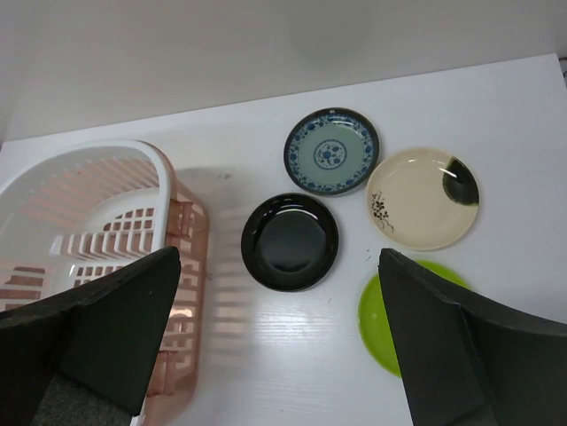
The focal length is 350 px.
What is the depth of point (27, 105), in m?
0.647
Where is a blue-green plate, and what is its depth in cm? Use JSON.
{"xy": [330, 151], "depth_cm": 56.2}
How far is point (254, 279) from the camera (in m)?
0.515
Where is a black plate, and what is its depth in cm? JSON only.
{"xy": [290, 241], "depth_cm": 52.9}
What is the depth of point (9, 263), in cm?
53.2
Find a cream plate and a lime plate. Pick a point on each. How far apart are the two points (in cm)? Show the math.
Cream plate: at (417, 201), depth ≈ 50.2 cm
Lime plate: at (376, 315), depth ≈ 46.5 cm
Gap in the image plane ≈ 16.9 cm
Depth gap = 50.2 - 46.5 = 3.7 cm
Total distance = √(gap in the image plane² + depth gap²) = √(16.9² + 3.7²) = 17.3 cm
